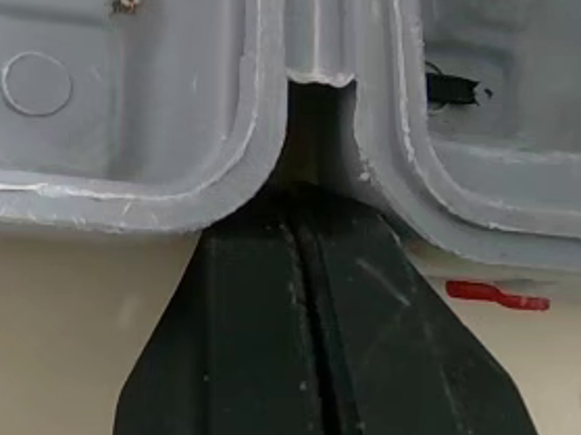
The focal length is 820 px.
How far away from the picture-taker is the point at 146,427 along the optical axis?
0.209 feet

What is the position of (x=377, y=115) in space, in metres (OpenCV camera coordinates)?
(0.009, -0.011, 0.087)

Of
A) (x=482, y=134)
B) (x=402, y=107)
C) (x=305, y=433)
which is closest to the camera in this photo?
(x=305, y=433)

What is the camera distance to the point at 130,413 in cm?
6.5

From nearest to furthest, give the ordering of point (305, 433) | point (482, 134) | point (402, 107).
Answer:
point (305, 433) < point (402, 107) < point (482, 134)

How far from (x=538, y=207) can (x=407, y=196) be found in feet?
0.06

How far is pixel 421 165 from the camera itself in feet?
0.28

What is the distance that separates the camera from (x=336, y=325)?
0.07 metres

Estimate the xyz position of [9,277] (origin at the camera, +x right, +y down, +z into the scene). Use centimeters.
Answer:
(-3.2, 0.7, 9.4)

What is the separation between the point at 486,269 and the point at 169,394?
0.135ft

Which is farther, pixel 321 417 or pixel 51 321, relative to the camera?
pixel 51 321

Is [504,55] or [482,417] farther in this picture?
[504,55]

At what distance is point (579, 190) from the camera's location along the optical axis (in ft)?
0.32

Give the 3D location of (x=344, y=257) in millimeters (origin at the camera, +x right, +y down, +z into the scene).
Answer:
(5, 3, 77)

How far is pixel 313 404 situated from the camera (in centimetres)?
6.4

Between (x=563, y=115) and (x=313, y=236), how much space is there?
0.197 feet

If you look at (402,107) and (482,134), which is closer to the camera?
(402,107)

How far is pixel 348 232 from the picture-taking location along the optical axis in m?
0.08

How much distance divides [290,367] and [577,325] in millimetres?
74

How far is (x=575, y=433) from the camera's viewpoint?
12.5cm

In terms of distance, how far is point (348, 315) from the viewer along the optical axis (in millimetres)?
70

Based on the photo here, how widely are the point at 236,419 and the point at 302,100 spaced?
1.58 inches

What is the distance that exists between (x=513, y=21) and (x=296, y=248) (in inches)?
2.39
